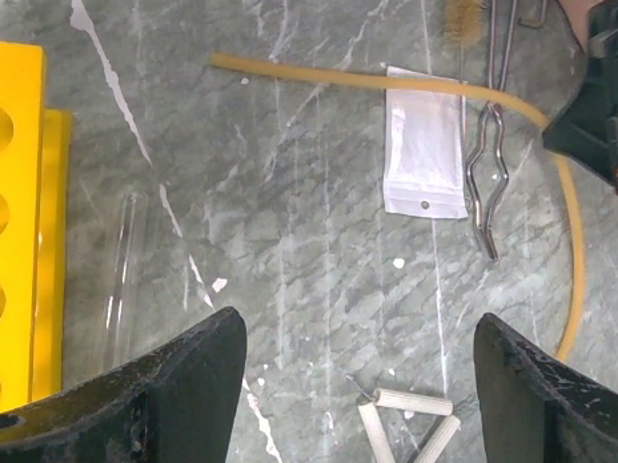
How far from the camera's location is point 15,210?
8.89 inches

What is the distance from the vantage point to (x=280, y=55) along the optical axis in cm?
36.2

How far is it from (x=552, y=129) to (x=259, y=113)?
182 millimetres

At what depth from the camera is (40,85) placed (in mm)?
235

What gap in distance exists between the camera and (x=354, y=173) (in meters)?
0.364

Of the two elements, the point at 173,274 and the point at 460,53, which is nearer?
the point at 173,274

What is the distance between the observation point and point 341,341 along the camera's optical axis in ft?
1.140

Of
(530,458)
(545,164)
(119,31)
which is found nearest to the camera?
(530,458)

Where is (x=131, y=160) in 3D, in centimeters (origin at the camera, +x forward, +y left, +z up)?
(32.9, 9.5, 3.8)

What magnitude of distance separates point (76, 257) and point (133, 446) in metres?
0.250

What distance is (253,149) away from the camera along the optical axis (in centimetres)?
34.9

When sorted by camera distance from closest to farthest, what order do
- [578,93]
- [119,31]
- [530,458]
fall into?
[530,458]
[578,93]
[119,31]

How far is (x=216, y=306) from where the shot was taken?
33.0 cm

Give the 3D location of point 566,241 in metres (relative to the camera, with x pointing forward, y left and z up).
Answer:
(0.404, -0.190, -0.007)

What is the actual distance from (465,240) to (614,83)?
0.147 metres

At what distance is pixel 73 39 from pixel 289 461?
26.2cm

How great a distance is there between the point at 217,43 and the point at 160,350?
0.900ft

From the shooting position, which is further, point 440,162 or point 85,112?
point 440,162

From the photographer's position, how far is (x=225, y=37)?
0.354m

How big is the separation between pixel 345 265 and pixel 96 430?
0.930ft

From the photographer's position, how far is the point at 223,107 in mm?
347

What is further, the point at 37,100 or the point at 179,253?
the point at 179,253

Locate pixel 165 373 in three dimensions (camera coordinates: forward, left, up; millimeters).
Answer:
(100, 24, -24)
